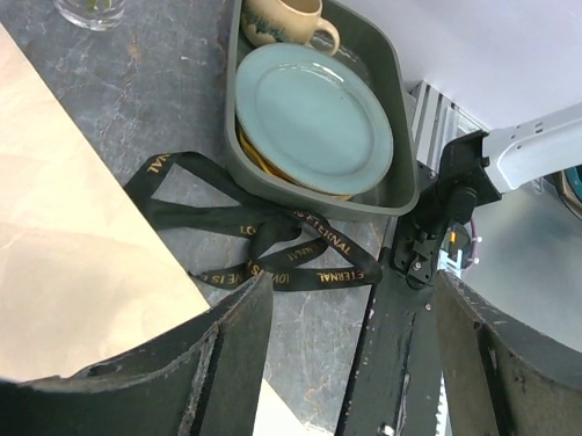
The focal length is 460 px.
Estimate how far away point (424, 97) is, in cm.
81.1
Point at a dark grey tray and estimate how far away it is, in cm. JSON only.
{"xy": [368, 53], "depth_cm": 72.1}
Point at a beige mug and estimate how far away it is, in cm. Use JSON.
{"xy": [283, 6], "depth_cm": 55.4}
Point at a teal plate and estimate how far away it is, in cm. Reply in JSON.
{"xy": [311, 117], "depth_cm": 57.4}
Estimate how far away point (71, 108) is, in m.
0.445
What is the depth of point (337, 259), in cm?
54.4
